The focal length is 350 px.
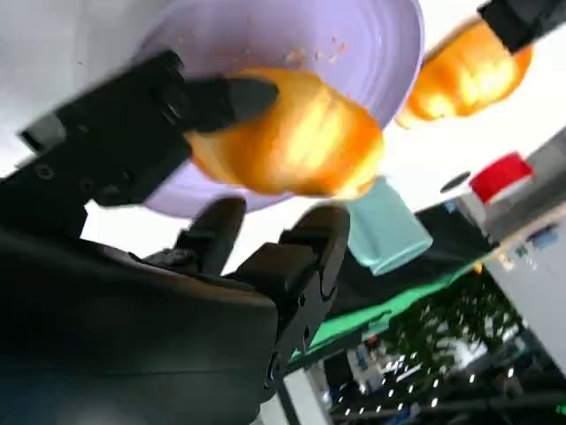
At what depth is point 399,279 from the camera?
0.852m

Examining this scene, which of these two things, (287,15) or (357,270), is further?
(357,270)

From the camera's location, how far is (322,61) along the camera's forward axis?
0.681 ft

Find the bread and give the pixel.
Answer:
(292,142)

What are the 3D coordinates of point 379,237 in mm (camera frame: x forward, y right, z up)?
(386, 107, -24)

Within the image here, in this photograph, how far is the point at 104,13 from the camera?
0.134 meters

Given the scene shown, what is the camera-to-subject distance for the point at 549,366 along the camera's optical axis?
11.029ft

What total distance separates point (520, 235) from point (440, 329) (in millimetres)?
2094

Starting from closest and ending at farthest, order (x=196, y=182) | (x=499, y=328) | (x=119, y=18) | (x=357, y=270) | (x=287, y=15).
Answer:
(x=119, y=18), (x=287, y=15), (x=196, y=182), (x=357, y=270), (x=499, y=328)

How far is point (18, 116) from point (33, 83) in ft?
0.065

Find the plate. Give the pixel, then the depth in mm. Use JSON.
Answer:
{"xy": [354, 34], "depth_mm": 194}

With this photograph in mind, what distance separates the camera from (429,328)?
11.430 feet

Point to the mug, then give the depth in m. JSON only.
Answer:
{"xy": [384, 234], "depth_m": 0.387}

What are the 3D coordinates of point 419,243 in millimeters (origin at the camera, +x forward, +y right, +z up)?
(382, 151, -30)

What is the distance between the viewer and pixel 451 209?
98.2 centimetres

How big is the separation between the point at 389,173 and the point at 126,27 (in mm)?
355

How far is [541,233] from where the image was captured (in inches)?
69.01

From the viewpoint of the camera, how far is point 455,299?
332.2 centimetres

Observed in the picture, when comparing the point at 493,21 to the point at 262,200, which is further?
the point at 262,200

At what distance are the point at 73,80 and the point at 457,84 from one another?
0.820 feet
